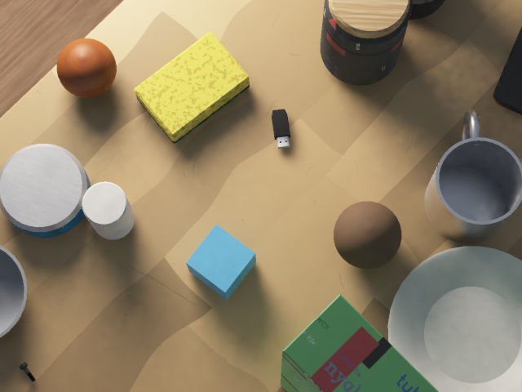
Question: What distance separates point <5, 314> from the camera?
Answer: In this image, the depth of point <5, 314> is roughly 117.8 centimeters.

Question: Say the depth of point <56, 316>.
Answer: From where the picture was taken, point <56, 316> is about 118.2 centimeters away.

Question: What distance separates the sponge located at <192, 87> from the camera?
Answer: The sponge located at <192, 87> is at a depth of 120.4 centimeters.

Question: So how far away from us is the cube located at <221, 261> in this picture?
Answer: Relative to the camera, the cube located at <221, 261> sits at a depth of 114.7 centimeters.

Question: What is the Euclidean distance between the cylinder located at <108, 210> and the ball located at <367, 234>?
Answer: Taking depth into account, the cylinder located at <108, 210> and the ball located at <367, 234> are 23.3 centimeters apart.

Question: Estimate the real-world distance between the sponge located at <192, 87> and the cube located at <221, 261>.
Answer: The vector from the sponge located at <192, 87> to the cube located at <221, 261> has a length of 17.5 centimeters.

